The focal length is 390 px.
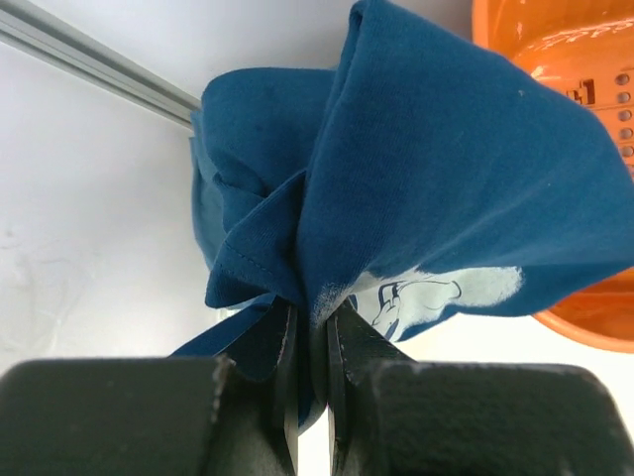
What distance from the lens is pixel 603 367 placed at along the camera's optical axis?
33.2 centimetres

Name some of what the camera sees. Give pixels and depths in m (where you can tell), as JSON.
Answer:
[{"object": "basket", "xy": [585, 79], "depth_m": 0.313}, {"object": "metal rail", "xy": [88, 60], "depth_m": 0.375}, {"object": "navy t-shirt", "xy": [446, 178]}]

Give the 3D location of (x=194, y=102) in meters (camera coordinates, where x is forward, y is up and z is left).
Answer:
(0.504, 0.190, 0.154)

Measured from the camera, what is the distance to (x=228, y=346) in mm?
85

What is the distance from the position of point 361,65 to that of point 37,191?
0.346m

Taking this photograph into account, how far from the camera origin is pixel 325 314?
4.32 inches

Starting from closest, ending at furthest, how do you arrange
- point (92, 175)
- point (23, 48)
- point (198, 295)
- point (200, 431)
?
point (200, 431) → point (23, 48) → point (92, 175) → point (198, 295)

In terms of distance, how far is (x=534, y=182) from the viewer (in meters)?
0.145

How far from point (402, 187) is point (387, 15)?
52 mm

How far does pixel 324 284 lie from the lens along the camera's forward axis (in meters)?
0.125

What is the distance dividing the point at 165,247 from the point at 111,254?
0.080 metres

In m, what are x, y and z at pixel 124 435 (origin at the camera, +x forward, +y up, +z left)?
(0.030, -0.014, 0.014)

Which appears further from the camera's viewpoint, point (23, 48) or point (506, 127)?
point (23, 48)

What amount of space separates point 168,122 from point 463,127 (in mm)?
453

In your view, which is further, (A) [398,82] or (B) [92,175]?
(B) [92,175]

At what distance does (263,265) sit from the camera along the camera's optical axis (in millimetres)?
133

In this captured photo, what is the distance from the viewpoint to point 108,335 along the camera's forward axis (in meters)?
0.407

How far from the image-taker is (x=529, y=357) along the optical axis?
354mm
